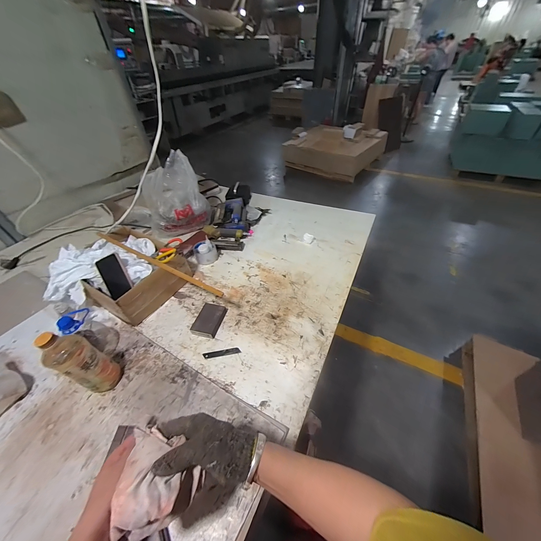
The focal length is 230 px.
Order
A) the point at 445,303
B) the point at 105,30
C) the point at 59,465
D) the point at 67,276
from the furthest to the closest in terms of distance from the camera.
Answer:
the point at 445,303 → the point at 105,30 → the point at 67,276 → the point at 59,465

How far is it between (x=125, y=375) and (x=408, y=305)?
6.971 feet

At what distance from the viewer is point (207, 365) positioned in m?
0.617

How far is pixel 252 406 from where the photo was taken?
1.728 feet

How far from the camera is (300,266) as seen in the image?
0.875 meters

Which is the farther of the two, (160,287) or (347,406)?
(347,406)

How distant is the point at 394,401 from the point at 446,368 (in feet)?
1.511

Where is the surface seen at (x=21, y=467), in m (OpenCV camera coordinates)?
(-0.513, 0.407, 0.474)

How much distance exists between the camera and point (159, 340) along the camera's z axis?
2.265ft

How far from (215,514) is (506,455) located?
1.311m

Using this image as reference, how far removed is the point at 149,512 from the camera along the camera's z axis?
0.855 feet

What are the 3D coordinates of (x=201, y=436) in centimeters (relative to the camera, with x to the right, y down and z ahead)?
(-9.1, 22.1, 30.7)

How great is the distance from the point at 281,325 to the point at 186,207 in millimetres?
651

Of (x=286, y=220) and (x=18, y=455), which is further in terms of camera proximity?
(x=286, y=220)

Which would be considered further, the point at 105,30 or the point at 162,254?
the point at 105,30

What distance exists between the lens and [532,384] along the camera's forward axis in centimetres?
113.7

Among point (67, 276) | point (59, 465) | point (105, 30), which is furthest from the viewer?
point (105, 30)

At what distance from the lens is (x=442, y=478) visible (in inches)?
43.39

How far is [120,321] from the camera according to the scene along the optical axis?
73.3cm

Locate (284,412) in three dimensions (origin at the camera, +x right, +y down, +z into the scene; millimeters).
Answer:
(33, 322, 521)

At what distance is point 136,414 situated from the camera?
0.528 metres

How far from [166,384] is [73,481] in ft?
0.714

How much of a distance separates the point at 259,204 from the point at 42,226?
1179 millimetres
